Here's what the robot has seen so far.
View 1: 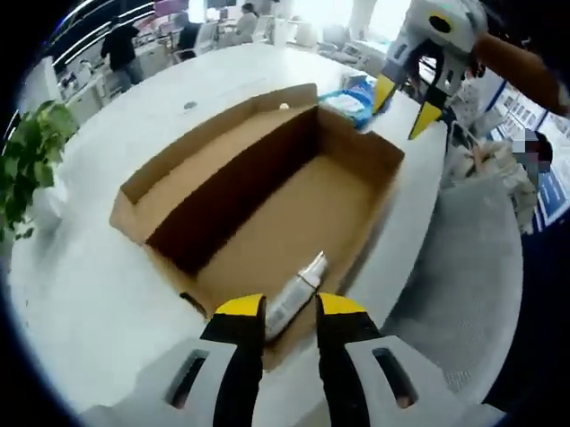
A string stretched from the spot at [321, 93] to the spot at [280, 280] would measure 481 mm.
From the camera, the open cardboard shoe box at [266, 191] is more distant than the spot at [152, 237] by 124 mm.
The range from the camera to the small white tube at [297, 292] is 183 mm.
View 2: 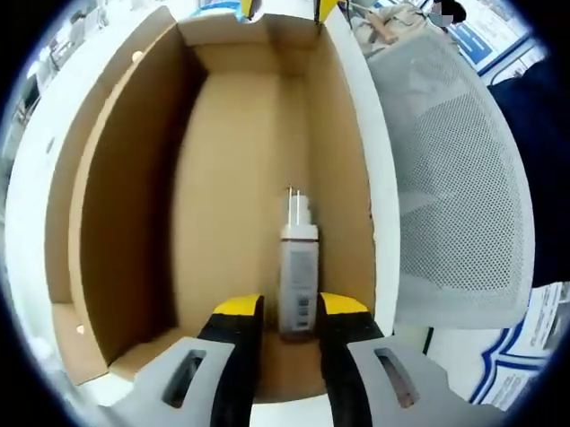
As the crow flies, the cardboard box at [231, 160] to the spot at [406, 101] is 265 mm.
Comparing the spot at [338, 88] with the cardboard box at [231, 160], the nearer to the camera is the spot at [338, 88].
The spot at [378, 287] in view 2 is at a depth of 168 mm.
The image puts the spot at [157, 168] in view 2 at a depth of 136 mm.
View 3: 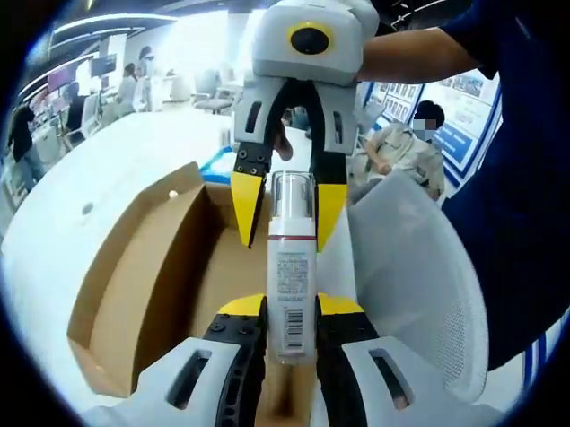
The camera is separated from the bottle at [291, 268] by 98 mm.
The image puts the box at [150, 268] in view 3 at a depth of 157 mm.
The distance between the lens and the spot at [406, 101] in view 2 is 205 mm.
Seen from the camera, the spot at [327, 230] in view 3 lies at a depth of 119 mm.
